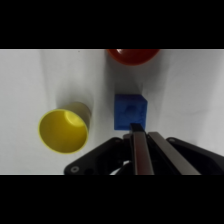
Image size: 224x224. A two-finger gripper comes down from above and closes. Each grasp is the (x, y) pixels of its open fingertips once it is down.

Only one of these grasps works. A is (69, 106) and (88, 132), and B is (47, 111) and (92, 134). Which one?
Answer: B

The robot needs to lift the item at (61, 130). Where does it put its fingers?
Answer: [[59, 103], [93, 129]]

